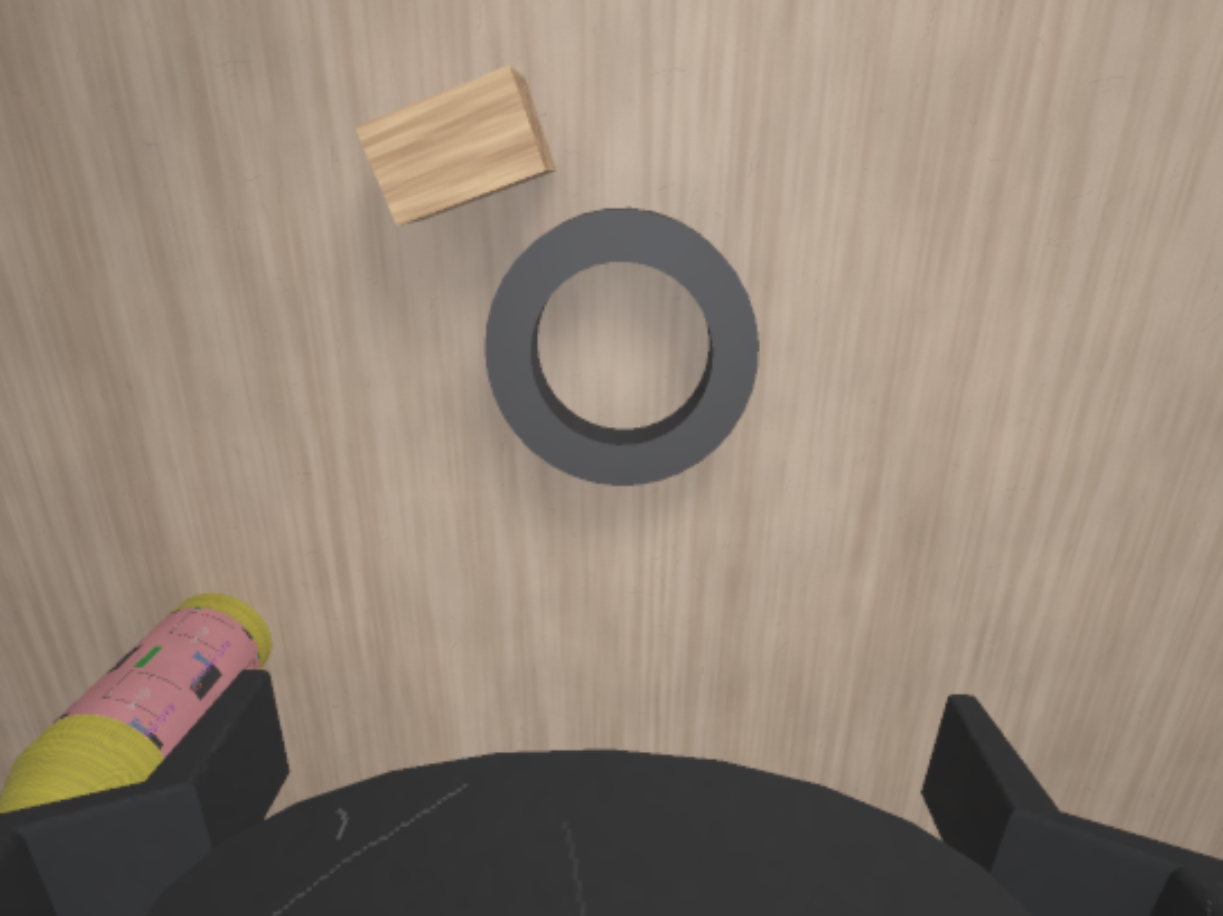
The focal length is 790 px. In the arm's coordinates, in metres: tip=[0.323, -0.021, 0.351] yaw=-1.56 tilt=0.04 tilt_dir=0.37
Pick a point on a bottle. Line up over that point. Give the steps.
Bottle: at (142, 704)
Going straight down, the gripper lands at: (632, 353)
Gap right in the picture ≈ -0.196 m
Gap up in the picture ≈ -0.137 m
Picture right, in the arm's axes = (cos(yaw), sin(yaw)) = (cos(-1.56), sin(-1.56)) = (0.011, -1.000)
Picture up, in the arm's axes = (-sin(yaw), cos(yaw)) = (1.000, 0.011)
Move = gap right · picture right + gap up · picture up = -0.196 · (0.011, -1.000) + (-0.137) · (1.000, 0.011) = (-0.139, 0.194) m
New position = tip + move = (0.323, -0.021) + (-0.139, 0.194) = (0.184, 0.173) m
Distance to move = √((-0.139)² + 0.194²) = 0.239 m
Lined up to begin with (within 0.02 m)? 0.239 ≥ 0.02, so no
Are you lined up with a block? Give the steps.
Block: at (458, 146)
Going straight down, the gripper lands at: (632, 353)
Gap right in the picture ≈ -0.065 m
Gap up in the picture ≈ 0.079 m
Picture right, in the arm's axes = (cos(yaw), sin(yaw)) = (cos(-1.56), sin(-1.56)) = (0.011, -1.000)
Picture up, in the arm's axes = (-sin(yaw), cos(yaw)) = (1.000, 0.011)
Move = gap right · picture right + gap up · picture up = -0.065 · (0.011, -1.000) + 0.079 · (1.000, 0.011) = (0.078, 0.066) m
New position = tip + move = (0.323, -0.021) + (0.078, 0.066) = (0.401, 0.045) m
Distance to move = √(0.078² + 0.066²) = 0.102 m
Lined up (within 0.02 m)? 0.102 ≥ 0.02, so no
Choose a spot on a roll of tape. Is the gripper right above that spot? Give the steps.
Roll of tape: at (601, 442)
Going straight down, the gripper lands at: (632, 353)
Gap right in the picture ≈ -0.011 m
Gap up in the picture ≈ -0.035 m
Picture right, in the arm's axes = (cos(yaw), sin(yaw)) = (cos(-1.56), sin(-1.56)) = (0.011, -1.000)
Picture up, in the arm's axes = (-sin(yaw), cos(yaw)) = (1.000, 0.011)
Move = gap right · picture right + gap up · picture up = -0.011 · (0.011, -1.000) + (-0.035) · (1.000, 0.011) = (-0.035, 0.011) m
New position = tip + move = (0.323, -0.021) + (-0.035, 0.011) = (0.288, -0.010) m
Distance to move = √((-0.035)² + 0.011²) = 0.037 m
Lined up (within 0.02 m)? 0.037 ≥ 0.02, so no
